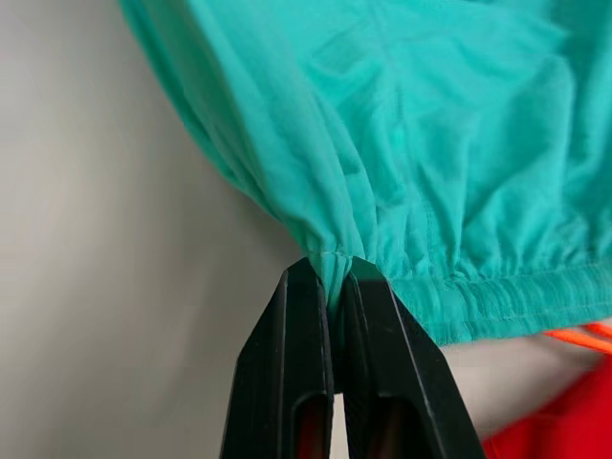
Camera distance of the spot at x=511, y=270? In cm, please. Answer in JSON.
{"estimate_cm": 12.1}
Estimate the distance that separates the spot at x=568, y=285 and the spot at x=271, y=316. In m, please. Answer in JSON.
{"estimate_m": 0.106}
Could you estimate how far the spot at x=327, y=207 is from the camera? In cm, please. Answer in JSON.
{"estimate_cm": 8.1}
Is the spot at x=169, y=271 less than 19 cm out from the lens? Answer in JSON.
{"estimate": true}
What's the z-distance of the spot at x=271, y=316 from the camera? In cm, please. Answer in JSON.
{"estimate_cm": 6.9}
